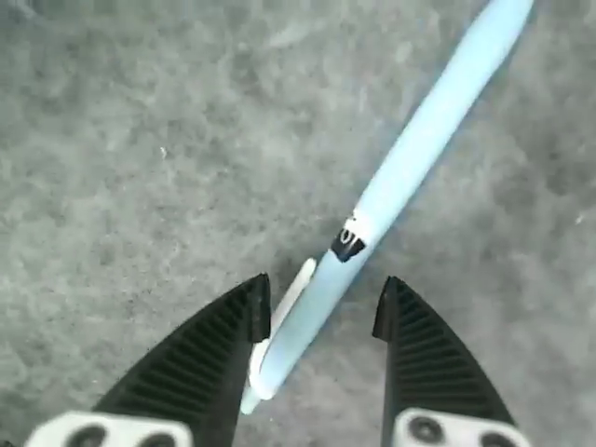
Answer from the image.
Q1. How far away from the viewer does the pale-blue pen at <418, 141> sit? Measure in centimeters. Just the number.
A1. 10.6

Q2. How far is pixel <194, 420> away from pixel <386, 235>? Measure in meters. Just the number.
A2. 0.071

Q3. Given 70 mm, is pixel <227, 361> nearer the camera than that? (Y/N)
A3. N

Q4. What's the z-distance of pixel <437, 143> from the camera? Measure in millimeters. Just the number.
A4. 107

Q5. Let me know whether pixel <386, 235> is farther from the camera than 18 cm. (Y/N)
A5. N

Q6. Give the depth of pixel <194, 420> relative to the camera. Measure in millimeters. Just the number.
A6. 80

